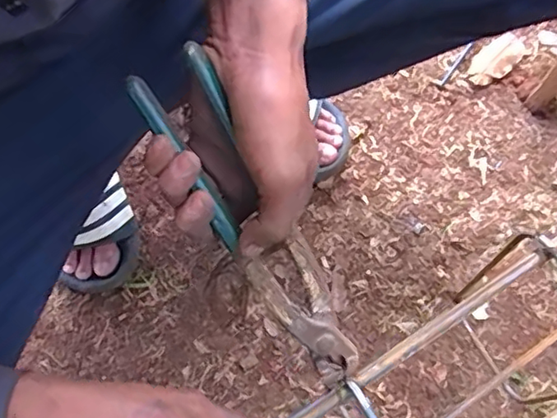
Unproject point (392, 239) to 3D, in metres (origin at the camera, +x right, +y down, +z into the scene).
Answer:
(0.138, 0.037, 0.708)

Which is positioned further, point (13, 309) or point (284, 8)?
point (13, 309)

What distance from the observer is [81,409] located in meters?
0.296

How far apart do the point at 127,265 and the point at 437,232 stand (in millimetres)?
375

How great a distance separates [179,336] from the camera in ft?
2.218

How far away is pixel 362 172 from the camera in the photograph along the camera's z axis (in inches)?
29.02

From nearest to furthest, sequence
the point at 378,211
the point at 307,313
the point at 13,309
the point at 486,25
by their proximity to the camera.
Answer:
the point at 307,313, the point at 13,309, the point at 486,25, the point at 378,211

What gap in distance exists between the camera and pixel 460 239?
27.73 inches

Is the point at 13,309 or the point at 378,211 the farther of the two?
the point at 378,211

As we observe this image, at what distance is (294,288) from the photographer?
67.9 cm

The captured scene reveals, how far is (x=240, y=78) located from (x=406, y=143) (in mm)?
481

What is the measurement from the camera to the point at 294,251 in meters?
0.352

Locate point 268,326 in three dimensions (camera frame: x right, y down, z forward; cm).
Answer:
(-1.1, 13.6, 67.7)

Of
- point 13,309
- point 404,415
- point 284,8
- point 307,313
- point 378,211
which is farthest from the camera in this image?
point 378,211

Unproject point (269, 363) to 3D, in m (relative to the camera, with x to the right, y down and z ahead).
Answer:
(-0.010, 0.176, 0.666)

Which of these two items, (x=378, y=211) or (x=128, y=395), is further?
(x=378, y=211)

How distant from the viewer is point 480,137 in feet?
2.456

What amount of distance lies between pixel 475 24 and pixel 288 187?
0.290 meters

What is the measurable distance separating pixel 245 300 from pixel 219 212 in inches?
14.24

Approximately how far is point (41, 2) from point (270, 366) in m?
0.485

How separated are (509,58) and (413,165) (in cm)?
20.7

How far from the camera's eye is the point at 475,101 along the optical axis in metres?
0.767

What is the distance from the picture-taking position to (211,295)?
0.690m
